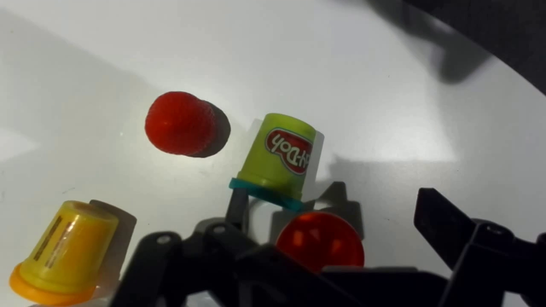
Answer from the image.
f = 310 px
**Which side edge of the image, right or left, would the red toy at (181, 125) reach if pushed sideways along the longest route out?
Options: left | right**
right

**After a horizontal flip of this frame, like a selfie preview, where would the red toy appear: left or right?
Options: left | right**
right

